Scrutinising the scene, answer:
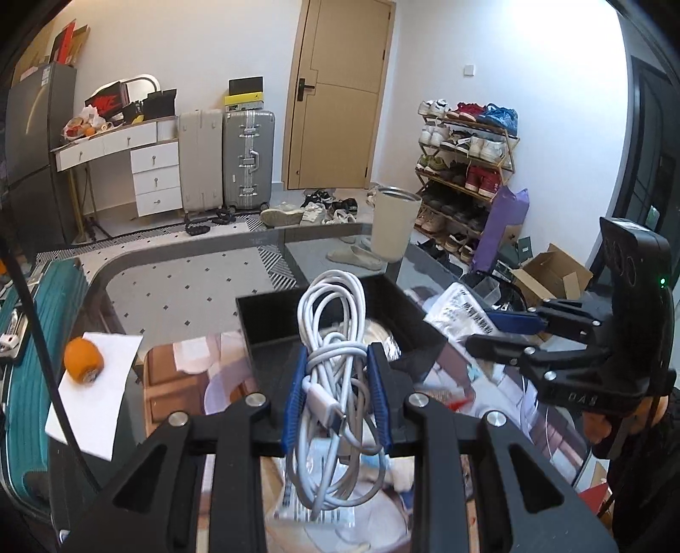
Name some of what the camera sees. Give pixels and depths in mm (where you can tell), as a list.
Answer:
- orange (83, 362)
- black bin (272, 336): 289 mm
- teal suitcase (26, 383)
- coiled white cable (332, 340)

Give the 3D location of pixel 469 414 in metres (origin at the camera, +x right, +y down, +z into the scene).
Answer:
(0.145, 0.145, 0.237)

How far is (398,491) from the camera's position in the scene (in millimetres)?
167

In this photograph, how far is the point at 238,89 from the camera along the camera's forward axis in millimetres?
1308

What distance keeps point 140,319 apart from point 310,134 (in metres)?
2.252

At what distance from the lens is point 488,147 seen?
1138 mm

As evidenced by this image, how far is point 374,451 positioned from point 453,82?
2237 millimetres

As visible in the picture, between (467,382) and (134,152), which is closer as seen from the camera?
(467,382)

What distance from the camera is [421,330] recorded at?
26.0cm

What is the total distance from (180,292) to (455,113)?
5.499ft

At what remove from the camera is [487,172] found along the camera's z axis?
124.0 centimetres

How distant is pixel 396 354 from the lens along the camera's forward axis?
0.872 feet

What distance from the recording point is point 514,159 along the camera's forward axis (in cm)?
121.3

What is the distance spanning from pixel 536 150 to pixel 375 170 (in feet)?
5.664

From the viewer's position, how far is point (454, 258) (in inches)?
61.01

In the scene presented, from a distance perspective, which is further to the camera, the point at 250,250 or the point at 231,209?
the point at 231,209

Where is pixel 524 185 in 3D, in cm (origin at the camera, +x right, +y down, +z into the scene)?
(112.6, -59.1, 120.6)

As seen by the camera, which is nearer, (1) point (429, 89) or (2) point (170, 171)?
(2) point (170, 171)
